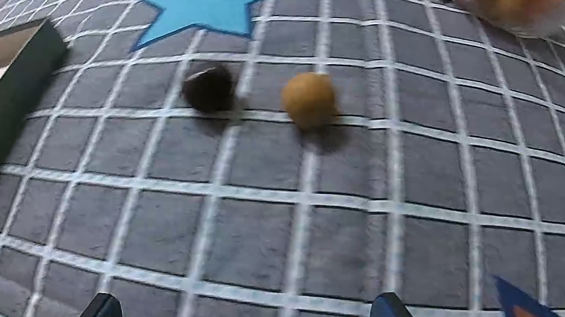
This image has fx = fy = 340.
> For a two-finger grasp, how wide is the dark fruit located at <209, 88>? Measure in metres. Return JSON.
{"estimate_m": 0.027}
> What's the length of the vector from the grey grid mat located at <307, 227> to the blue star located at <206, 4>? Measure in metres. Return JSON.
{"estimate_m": 0.184}
